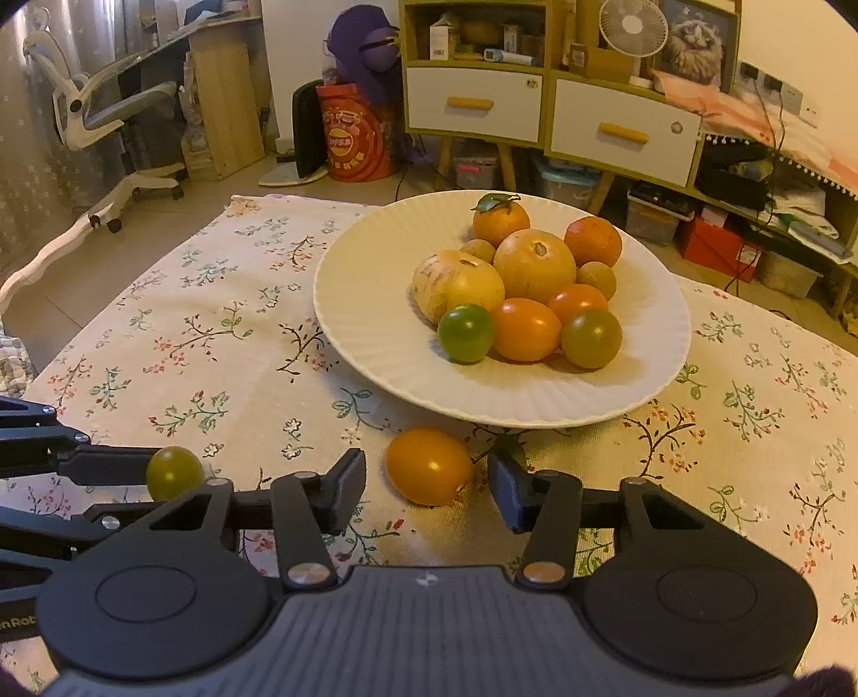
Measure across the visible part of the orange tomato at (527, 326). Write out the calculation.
True span: about 3.2 cm
Edges: (527, 298), (527, 362)
Span in pixels = 362 - 298 = 64 px
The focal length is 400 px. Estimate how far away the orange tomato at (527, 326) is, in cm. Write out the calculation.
Distance = focal length * true span / span in pixels = 400 * 3.2 / 64 = 20.0 cm
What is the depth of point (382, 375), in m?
0.158
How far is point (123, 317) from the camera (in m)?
0.256
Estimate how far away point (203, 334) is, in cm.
23.7
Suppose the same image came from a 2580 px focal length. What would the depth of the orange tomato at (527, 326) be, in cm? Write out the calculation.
Distance = focal length * true span / span in pixels = 2580 * 3.2 / 64 = 129.0 cm
